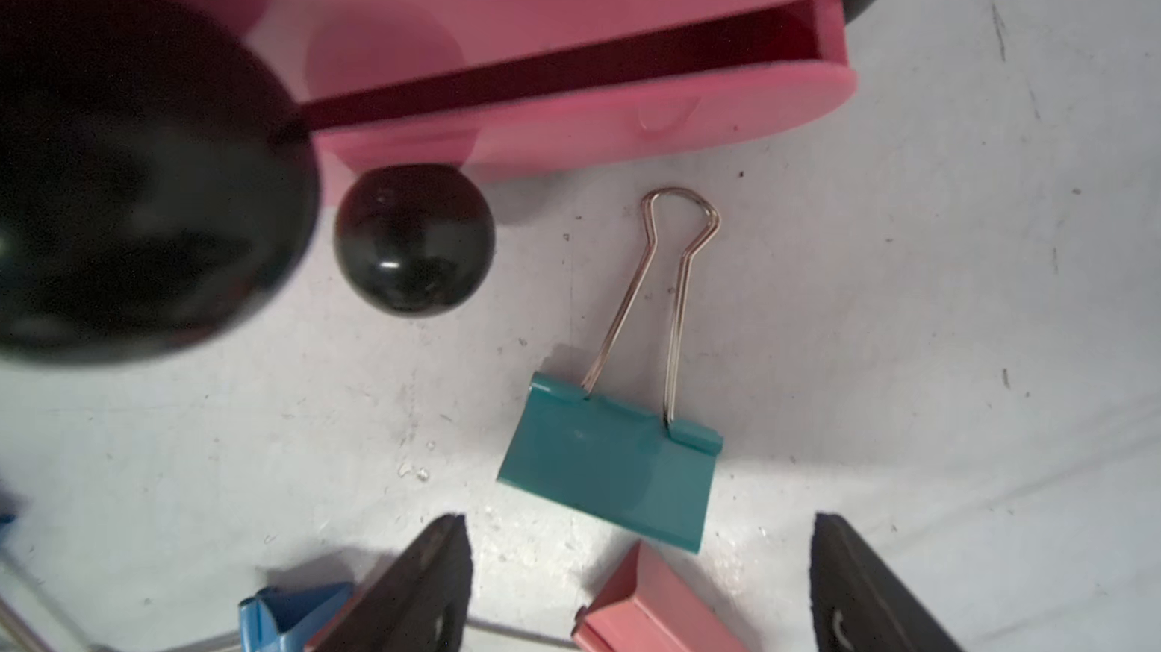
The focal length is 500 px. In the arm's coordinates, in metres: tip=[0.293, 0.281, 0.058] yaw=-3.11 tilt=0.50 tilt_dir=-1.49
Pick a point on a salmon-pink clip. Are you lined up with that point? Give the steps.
Salmon-pink clip: pixel (670, 630)
Where the gripper would land: (645, 489)
Gap right in the picture ≈ 0.006 m
Gap up in the picture ≈ -0.031 m
Picture right, in the arm's axes = (cos(yaw), sin(yaw)) = (cos(-3.11), sin(-3.11)) = (-1.000, -0.032)
Picture up, in the arm's axes = (-sin(yaw), cos(yaw)) = (0.032, -1.000)
Move = gap right × picture right + gap up × picture up = 0.006 × (-1.000, -0.032) + (-0.031) × (0.032, -1.000) = (-0.007, 0.031) m
Goal = tip + move = (0.293, 0.281) + (-0.007, 0.031) = (0.286, 0.312) m
Length of the move = √((-0.007)² + 0.031²) = 0.032 m
Lined up (within 0.02 m)? 0.032 ≥ 0.02, so no
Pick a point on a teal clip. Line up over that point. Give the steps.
Teal clip: pixel (613, 468)
Where the gripper would land: (645, 489)
Gap right in the picture ≈ -0.008 m
Gap up in the picture ≈ 0.003 m
Picture right, in the arm's axes = (cos(yaw), sin(yaw)) = (cos(-3.11), sin(-3.11)) = (-1.000, -0.032)
Picture up, in the arm's axes = (-sin(yaw), cos(yaw)) = (0.032, -1.000)
Move = gap right × picture right + gap up × picture up = -0.008 × (-1.000, -0.032) + 0.003 × (0.032, -1.000) = (0.008, -0.003) m
Goal = tip + move = (0.293, 0.281) + (0.008, -0.003) = (0.301, 0.278) m
Length of the move = √(0.008² + (-0.003)²) = 0.009 m
Lined up to begin with (within 0.02 m)? 0.009 < 0.02, so yes
